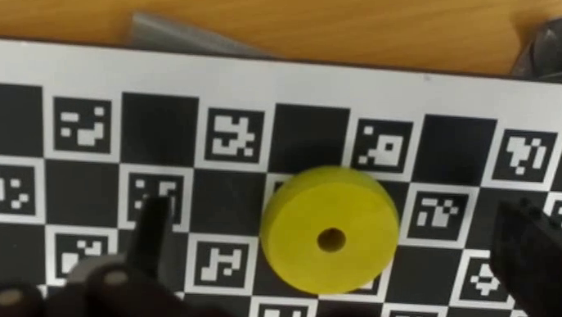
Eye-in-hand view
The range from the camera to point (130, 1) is 6.4 in.
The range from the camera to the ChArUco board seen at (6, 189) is 6.2 in.
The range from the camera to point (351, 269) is 6.6 in.
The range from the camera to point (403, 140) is 6.5 in.
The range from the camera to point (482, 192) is 6.9 in.
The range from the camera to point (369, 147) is 6.5 in.
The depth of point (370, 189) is 6.3 in.
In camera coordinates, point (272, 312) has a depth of 7.2 in.
